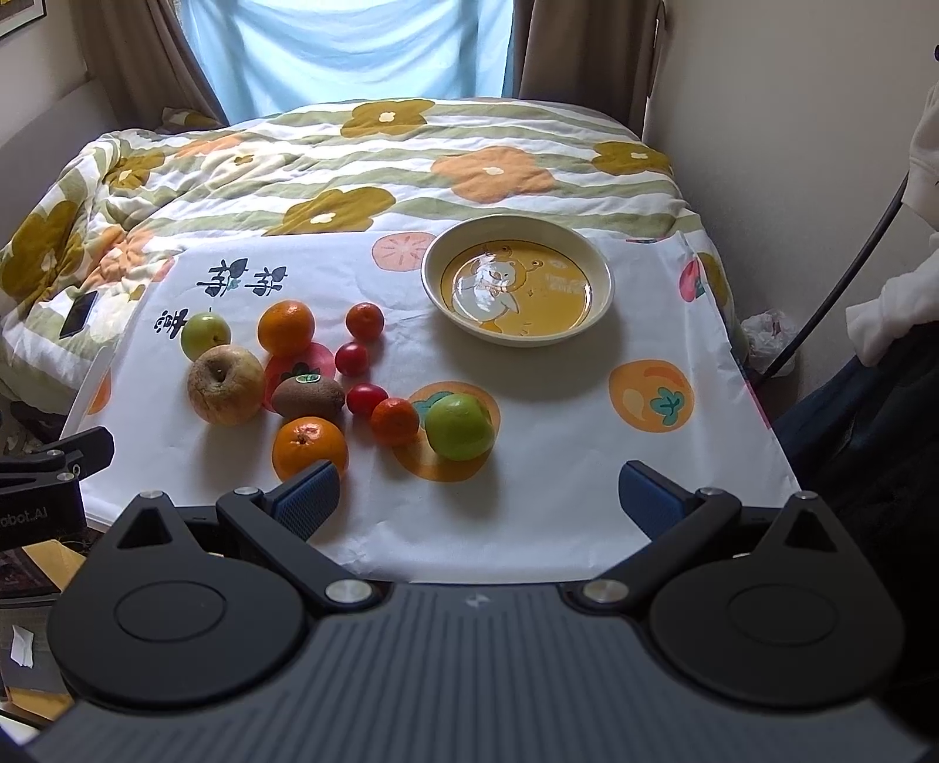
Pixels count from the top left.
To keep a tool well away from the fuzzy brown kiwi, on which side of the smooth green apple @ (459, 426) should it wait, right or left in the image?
right
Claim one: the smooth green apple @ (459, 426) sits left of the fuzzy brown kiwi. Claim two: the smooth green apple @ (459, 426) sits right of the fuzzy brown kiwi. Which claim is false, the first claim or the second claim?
the first claim
